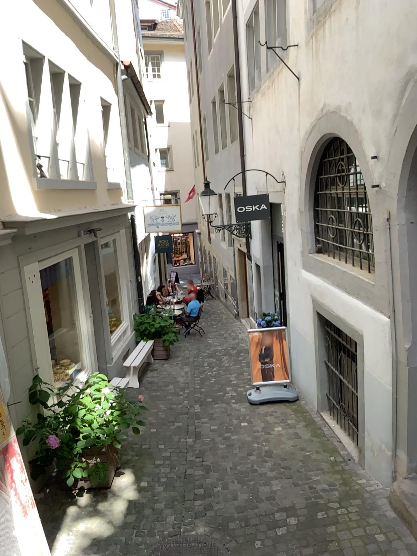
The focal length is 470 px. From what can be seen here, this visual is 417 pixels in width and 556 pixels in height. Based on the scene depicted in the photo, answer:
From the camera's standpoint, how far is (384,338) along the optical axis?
168 inches

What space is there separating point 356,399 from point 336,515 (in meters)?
1.18

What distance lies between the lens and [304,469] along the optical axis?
4980 mm

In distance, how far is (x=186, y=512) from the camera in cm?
450

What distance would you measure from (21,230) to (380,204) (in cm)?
350

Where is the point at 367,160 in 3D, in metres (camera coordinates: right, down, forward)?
(1.37, -1.00, 4.03)

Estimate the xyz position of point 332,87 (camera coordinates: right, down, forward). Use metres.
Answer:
(1.24, -1.90, 4.68)

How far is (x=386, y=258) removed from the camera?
4090 millimetres

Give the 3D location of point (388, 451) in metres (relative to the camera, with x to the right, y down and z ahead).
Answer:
(1.69, 1.65, 4.38)

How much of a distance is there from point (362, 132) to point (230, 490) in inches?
145

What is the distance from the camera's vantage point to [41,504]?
4.63 meters

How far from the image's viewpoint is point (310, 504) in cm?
438

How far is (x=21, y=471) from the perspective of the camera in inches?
106

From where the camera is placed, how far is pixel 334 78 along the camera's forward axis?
4609 millimetres

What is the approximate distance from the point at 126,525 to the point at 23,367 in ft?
6.10

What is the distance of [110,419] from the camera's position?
4.92m
